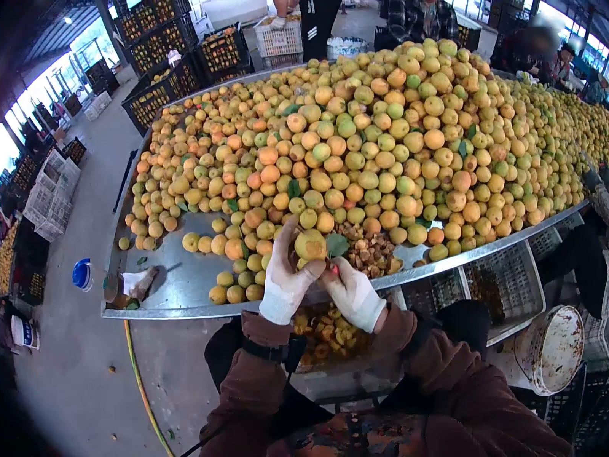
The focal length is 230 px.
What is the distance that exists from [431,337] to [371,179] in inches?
13.81

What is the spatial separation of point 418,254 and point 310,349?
463mm

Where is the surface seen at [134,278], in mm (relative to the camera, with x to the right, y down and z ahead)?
(-490, 145, 529)

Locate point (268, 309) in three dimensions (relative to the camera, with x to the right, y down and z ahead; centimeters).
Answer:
(-5.5, 12.3, 33.8)

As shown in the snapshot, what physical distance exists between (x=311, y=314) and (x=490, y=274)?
0.825 metres

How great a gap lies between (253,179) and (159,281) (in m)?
0.403

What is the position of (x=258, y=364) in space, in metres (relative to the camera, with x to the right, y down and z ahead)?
(-0.074, 0.211, 0.317)

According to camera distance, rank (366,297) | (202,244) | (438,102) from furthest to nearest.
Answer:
(202,244) → (438,102) → (366,297)

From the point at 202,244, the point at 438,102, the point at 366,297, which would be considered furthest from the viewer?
the point at 202,244

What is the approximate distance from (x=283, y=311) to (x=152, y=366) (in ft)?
3.416

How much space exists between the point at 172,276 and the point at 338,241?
465mm

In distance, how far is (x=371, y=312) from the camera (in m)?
0.316

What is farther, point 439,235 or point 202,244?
point 202,244

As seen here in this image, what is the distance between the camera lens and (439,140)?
0.460m

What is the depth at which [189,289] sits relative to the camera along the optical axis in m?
0.553

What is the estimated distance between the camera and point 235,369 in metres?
0.318

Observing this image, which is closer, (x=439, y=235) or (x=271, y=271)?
(x=271, y=271)

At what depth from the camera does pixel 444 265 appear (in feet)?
1.437

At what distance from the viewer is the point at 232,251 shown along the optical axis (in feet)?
1.748

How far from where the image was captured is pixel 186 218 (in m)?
0.653

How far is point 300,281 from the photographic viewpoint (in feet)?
1.087

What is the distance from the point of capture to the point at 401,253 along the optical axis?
51.7 cm
